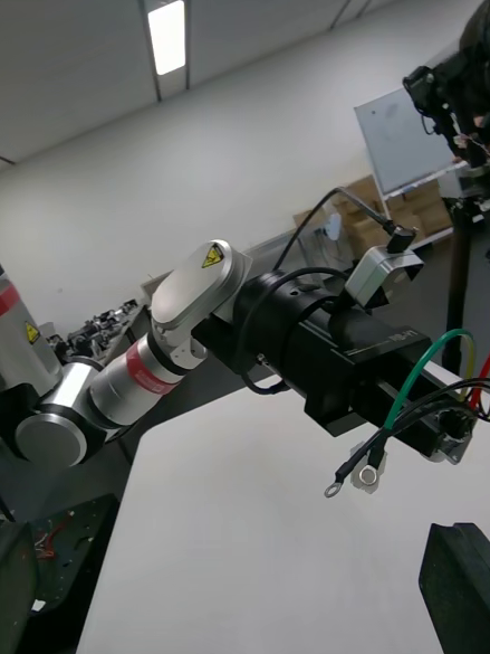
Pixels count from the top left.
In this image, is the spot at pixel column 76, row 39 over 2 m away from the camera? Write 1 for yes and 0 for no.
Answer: 1
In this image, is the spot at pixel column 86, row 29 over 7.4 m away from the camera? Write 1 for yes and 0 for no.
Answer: 0
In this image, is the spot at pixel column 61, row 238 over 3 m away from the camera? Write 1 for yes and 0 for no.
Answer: 1
